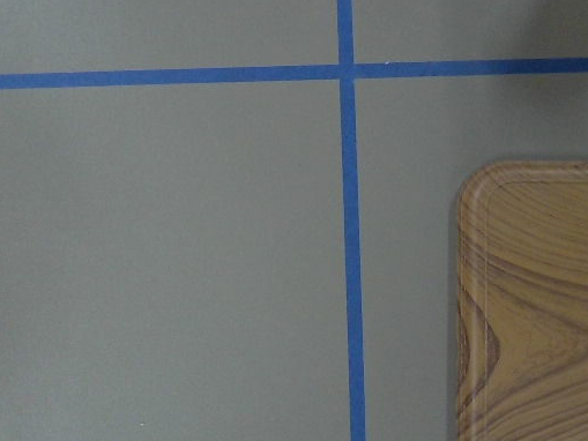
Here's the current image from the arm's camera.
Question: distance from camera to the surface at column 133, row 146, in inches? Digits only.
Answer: 14.0

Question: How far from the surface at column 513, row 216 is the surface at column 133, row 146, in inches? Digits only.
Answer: 9.8

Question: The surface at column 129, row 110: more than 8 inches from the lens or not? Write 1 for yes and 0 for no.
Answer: 1

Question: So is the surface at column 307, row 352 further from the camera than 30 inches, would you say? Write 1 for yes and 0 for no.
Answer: 0

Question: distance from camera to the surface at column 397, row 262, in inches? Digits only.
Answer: 13.9

